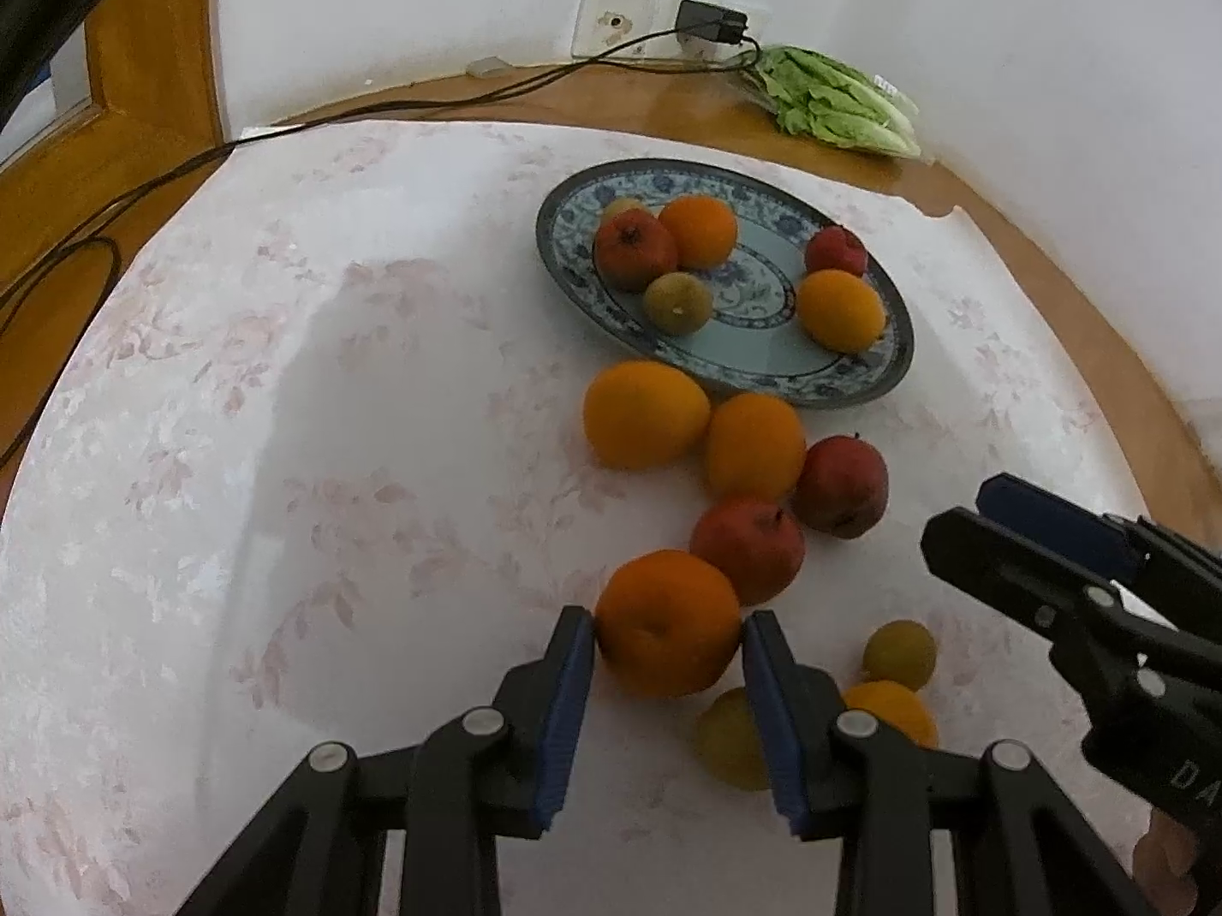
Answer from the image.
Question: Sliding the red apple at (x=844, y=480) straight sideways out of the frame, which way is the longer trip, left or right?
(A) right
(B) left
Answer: (B)

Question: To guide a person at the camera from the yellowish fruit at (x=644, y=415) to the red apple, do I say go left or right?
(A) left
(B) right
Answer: (B)

